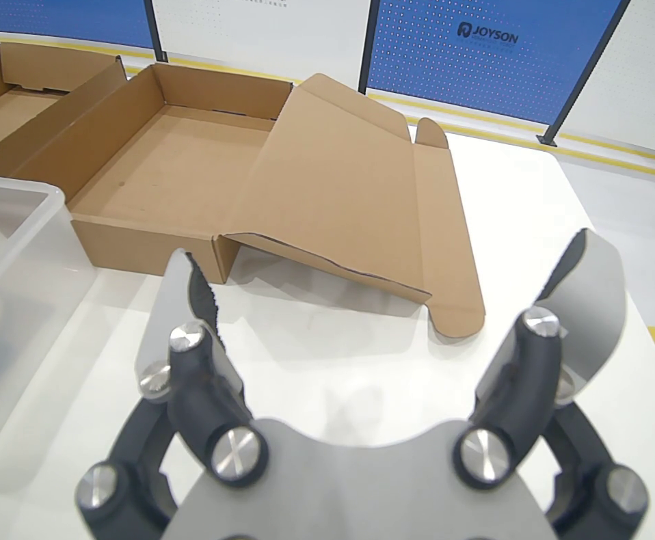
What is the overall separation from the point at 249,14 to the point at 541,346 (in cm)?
262.4

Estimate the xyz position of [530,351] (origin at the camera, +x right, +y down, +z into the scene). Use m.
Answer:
(0.047, 0.019, 0.073)

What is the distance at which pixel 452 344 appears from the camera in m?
0.308

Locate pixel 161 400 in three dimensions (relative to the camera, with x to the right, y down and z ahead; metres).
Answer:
(-0.040, 0.032, 0.087)

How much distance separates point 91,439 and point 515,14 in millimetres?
2518

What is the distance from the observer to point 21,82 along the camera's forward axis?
0.509m

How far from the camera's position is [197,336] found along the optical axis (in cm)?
8.8

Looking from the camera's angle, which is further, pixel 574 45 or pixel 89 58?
pixel 574 45

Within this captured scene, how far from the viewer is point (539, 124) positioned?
7.086 feet

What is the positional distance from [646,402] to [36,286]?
0.527m

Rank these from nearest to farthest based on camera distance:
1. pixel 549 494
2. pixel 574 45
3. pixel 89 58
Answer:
pixel 549 494 < pixel 89 58 < pixel 574 45

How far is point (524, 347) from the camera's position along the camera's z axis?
7.4 centimetres

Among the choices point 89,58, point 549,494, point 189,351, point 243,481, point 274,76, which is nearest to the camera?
point 243,481

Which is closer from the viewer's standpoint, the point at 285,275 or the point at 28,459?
the point at 28,459

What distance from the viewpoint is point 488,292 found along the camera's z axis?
1.133ft

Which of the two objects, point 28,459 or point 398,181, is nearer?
point 28,459

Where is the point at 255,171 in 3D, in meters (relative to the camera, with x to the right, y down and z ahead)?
(-0.073, -0.100, 0.337)

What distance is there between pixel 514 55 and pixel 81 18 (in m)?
3.021

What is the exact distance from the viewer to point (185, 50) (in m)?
2.277

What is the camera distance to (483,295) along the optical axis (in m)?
0.343

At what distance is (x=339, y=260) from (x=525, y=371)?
0.242 metres

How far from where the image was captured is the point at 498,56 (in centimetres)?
185.1

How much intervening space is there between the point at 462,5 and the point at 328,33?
856 millimetres
